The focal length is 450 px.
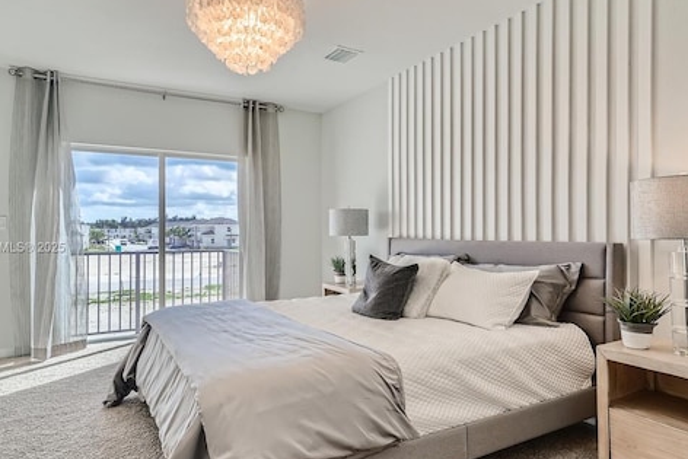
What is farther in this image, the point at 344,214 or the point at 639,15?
the point at 344,214

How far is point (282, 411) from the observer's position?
153cm

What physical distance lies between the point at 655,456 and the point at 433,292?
137cm

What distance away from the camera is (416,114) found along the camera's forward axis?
4130 millimetres

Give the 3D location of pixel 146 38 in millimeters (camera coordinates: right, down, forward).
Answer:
(-1522, -1466, 3560)

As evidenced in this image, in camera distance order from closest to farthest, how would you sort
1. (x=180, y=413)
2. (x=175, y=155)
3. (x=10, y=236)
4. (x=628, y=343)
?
(x=180, y=413)
(x=628, y=343)
(x=10, y=236)
(x=175, y=155)

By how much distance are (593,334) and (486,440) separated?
0.99m

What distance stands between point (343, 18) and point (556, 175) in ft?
5.90

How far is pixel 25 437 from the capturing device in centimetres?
251

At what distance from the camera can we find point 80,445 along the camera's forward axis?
241 cm

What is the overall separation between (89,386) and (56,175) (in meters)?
2.11

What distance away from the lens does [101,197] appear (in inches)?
187

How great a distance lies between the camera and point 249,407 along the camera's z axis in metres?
1.50

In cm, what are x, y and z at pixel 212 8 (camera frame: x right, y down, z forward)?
(-65, -108, 227)

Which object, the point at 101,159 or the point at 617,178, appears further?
the point at 101,159

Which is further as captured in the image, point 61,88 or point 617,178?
point 61,88

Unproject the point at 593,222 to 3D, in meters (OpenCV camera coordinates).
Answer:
(1.50, -0.04, 2.70)

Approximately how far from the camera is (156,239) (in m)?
4.99

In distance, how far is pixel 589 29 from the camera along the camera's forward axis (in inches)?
107

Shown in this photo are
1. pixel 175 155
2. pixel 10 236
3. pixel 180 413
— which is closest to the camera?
pixel 180 413

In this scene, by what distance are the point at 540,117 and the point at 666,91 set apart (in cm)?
74

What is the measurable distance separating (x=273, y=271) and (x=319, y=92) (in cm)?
208

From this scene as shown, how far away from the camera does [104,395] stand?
3166 mm
